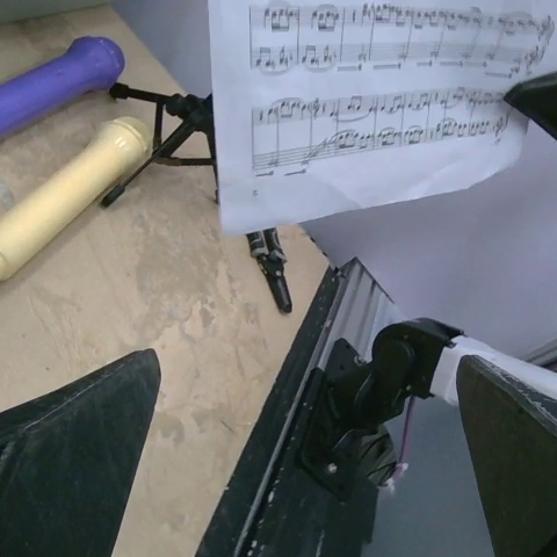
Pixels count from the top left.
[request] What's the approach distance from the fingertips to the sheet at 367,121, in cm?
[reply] 15.4cm
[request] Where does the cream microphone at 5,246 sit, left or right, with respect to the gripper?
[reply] left
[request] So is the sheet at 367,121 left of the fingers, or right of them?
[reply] right
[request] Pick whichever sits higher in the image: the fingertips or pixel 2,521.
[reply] the fingertips
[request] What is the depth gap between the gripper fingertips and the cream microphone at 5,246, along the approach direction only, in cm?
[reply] 14.7cm
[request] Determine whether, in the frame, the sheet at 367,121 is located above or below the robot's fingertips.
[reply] above
